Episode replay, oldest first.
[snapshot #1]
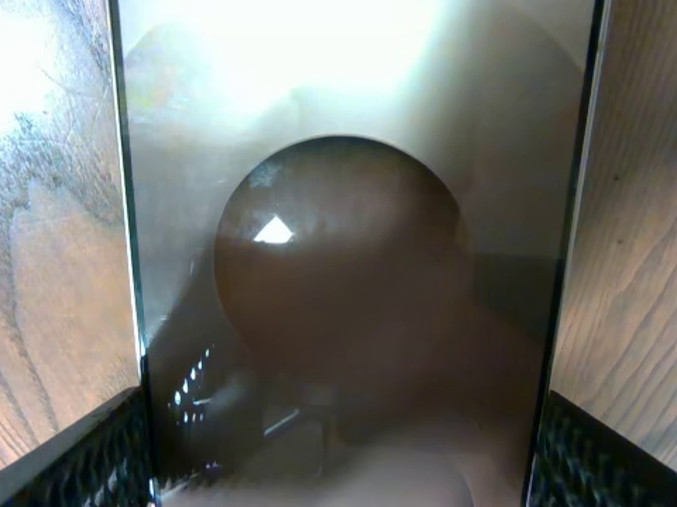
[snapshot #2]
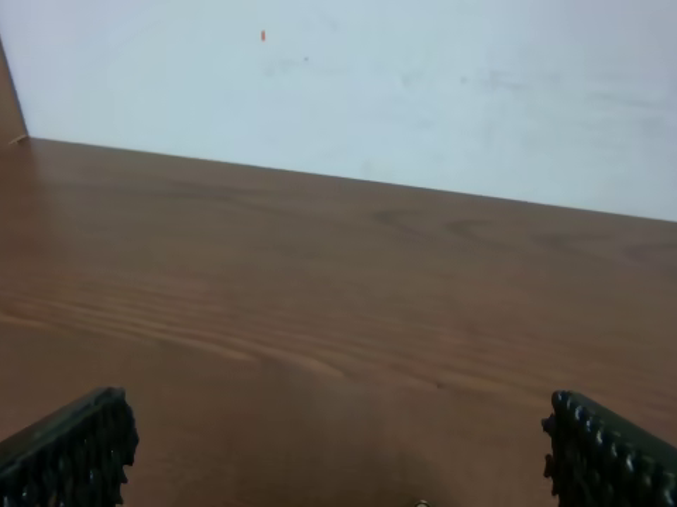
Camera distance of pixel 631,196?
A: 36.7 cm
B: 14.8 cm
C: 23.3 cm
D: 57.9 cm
D
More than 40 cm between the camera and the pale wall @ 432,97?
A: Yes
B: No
A
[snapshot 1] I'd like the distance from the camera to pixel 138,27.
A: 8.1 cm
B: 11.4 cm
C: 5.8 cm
A
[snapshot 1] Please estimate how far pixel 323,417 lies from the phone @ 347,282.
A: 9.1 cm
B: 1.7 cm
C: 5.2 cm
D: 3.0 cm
D
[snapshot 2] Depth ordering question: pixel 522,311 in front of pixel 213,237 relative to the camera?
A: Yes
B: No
A
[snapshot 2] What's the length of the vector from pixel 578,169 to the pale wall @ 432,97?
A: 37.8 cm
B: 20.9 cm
B
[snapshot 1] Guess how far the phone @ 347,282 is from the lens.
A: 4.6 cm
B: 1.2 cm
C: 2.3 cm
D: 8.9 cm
D
